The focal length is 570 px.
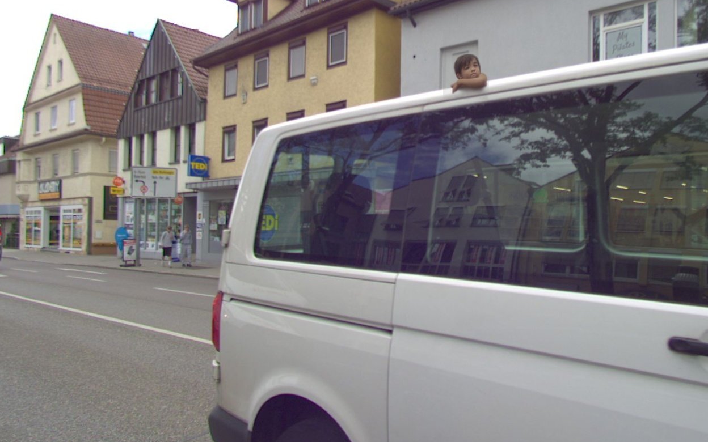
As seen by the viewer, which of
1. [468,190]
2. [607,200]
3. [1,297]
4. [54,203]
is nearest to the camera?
[607,200]

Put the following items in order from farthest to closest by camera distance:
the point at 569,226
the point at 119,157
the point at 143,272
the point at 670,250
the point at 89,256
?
the point at 89,256 → the point at 119,157 → the point at 143,272 → the point at 670,250 → the point at 569,226

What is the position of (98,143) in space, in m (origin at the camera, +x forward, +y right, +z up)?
(35.10, -15.10, 4.52)

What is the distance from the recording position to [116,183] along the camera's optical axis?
3118 cm

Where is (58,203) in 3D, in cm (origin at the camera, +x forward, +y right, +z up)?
(3804, -1877, 109)

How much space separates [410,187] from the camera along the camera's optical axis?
1936mm

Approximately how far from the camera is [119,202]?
3185cm

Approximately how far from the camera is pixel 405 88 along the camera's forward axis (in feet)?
6.30

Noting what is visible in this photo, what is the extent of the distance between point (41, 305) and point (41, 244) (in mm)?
32997

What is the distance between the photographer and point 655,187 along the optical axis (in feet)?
4.36

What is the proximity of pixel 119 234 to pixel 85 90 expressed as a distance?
34.0 ft

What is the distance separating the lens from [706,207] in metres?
1.28

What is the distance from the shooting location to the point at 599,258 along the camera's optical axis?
310 centimetres

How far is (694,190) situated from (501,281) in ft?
7.35

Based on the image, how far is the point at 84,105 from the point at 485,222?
37844mm

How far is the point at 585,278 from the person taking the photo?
317 cm

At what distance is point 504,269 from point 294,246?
1.41 m

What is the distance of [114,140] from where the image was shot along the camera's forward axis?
3530cm

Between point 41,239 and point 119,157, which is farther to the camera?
point 41,239

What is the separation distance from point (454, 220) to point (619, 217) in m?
0.50

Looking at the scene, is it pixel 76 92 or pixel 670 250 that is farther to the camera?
pixel 76 92

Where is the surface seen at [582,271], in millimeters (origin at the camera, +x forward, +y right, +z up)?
(3210, 1344, -288)
